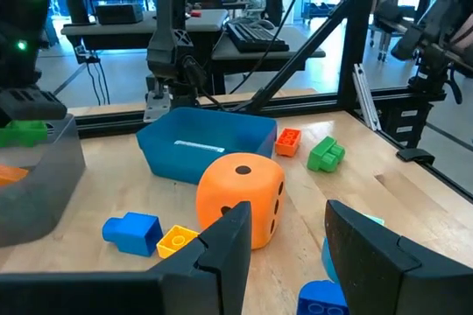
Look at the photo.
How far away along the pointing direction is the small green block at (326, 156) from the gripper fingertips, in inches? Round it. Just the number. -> 12
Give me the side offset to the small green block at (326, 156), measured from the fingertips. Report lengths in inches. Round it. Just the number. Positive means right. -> +4
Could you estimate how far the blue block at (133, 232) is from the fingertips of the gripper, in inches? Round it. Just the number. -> 9
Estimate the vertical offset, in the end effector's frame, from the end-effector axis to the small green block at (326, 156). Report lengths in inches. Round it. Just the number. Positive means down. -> +3
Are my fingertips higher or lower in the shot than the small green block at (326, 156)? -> lower
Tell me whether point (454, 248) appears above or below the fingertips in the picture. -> below
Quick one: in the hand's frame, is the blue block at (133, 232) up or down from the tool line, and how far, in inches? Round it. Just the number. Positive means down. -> +4
